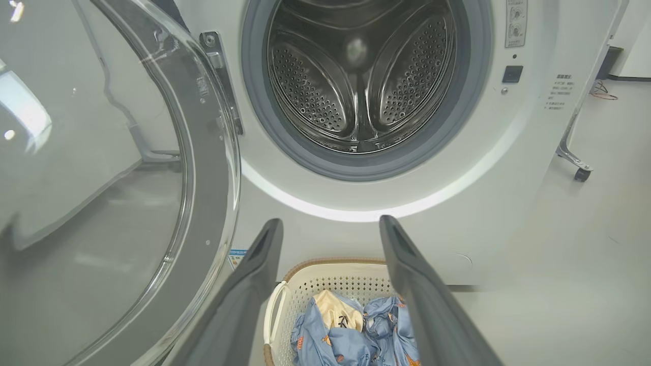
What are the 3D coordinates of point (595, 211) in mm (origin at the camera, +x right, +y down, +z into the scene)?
(809, 49, 710)

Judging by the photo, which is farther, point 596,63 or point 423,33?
point 423,33

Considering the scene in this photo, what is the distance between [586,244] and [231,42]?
35.54 inches

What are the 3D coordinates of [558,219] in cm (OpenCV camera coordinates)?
(66.5, 7.2, 68.9)

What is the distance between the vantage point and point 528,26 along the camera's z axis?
0.28 meters

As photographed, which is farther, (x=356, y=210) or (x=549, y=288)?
(x=549, y=288)

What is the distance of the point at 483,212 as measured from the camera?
395mm

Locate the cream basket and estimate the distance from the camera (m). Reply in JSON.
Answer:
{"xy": [325, 279], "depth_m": 0.463}

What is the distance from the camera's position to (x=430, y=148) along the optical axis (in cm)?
35.9

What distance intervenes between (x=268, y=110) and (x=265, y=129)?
0.03m

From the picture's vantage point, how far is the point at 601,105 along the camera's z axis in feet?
4.94

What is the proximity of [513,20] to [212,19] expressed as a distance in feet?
1.16

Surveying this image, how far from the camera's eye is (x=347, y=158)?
0.39 meters

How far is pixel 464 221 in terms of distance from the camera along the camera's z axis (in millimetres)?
406

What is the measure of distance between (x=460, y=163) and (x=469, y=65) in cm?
13.4

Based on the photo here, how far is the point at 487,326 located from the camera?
464 millimetres

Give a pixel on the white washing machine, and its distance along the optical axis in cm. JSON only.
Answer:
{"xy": [508, 167], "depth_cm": 35.2}

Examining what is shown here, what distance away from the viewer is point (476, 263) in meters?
0.46

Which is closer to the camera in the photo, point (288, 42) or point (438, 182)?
point (438, 182)
